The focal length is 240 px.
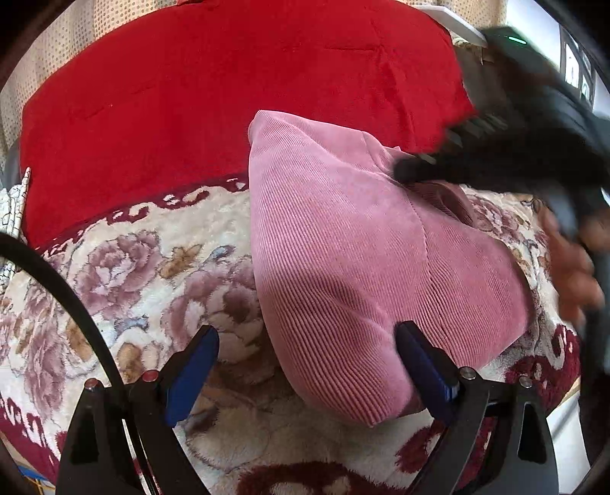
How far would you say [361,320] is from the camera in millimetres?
94

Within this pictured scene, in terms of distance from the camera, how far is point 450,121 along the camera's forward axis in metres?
0.40

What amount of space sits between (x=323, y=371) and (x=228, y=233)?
18.8 centimetres

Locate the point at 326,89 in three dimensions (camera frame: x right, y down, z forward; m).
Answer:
(0.043, -0.323, 0.350)

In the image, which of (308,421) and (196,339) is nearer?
(196,339)

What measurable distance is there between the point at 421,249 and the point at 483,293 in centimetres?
4.9

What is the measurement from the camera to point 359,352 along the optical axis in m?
0.09

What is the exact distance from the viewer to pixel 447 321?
104 mm

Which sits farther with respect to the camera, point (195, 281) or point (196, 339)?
point (195, 281)

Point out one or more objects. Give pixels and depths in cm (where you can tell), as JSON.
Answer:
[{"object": "pink ribbed garment", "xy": [342, 244]}, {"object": "floral blanket", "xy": [153, 273], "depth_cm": 20.8}, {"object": "red cloth", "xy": [228, 95], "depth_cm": 33.2}]

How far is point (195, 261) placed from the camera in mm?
213

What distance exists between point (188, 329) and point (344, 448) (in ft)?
0.47

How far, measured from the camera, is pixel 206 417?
0.12m

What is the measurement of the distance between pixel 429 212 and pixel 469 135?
0.232 ft

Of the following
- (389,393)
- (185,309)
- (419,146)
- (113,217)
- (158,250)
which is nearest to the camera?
(389,393)

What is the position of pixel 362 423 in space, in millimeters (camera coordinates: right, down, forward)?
(23, 65, 76)

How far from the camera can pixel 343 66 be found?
0.34 m

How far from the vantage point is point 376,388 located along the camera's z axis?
0.08 metres
